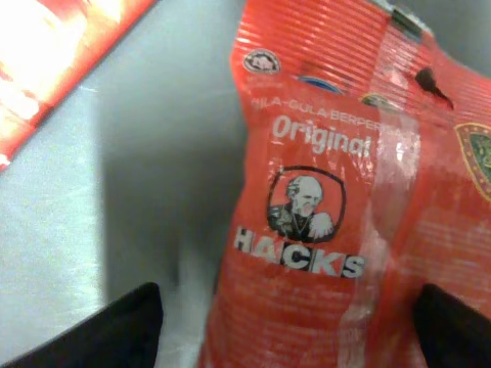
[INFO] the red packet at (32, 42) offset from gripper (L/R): left: 6.1 cm
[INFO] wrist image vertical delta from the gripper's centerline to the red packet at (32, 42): up: 6.8 cm
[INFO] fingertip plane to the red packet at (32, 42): 1.7 cm
